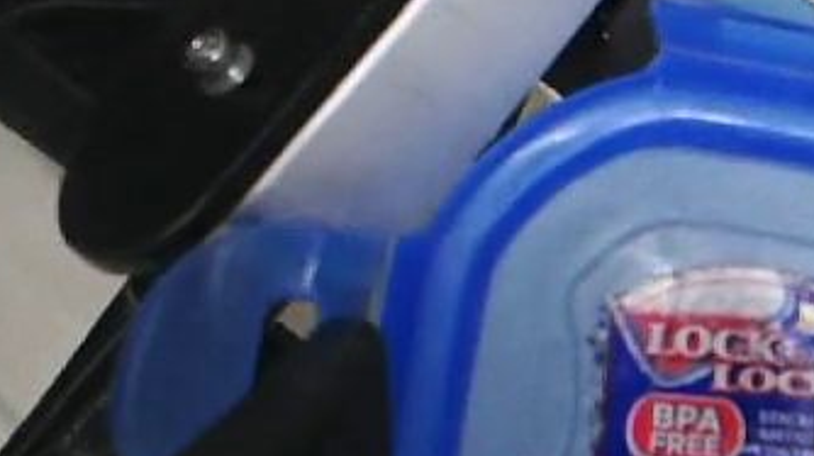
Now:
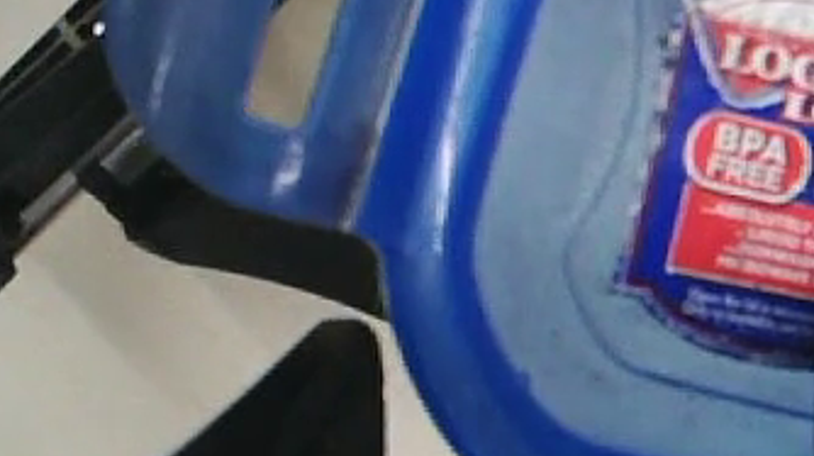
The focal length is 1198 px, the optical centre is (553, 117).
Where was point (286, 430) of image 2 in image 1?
on the gripper
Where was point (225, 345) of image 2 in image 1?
out of view
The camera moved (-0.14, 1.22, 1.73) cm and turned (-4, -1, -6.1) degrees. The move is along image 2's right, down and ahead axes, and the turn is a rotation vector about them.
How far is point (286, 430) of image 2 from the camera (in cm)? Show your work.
Match in image 1: it moves with the camera, so can't triangulate
Depth by eye ≈ 9.1 cm
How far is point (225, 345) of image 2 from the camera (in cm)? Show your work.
Match in image 1: out of view, so can't triangulate
Depth by eye ≈ 27.1 cm
